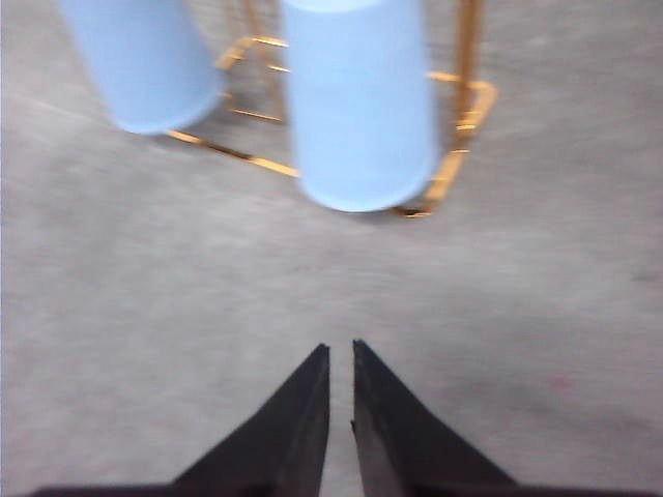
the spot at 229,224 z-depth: 32.1 cm.
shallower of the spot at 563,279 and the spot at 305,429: The spot at 305,429.
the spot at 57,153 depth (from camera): 38.7 cm.
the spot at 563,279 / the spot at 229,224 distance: 21.1 cm.
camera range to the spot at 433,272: 27.7 cm.
